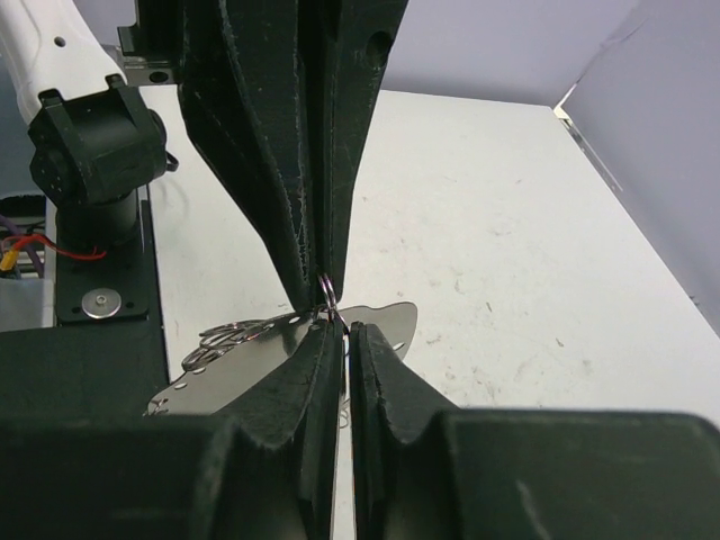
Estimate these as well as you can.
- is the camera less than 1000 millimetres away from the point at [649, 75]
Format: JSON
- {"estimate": true}
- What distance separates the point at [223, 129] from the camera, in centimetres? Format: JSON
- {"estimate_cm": 14.8}
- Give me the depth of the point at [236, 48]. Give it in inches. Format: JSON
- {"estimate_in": 4.4}
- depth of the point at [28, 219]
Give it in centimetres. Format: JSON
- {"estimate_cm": 43.3}
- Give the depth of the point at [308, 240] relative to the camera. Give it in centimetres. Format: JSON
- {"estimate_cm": 14.3}
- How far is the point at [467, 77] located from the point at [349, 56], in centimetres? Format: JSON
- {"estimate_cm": 76.2}
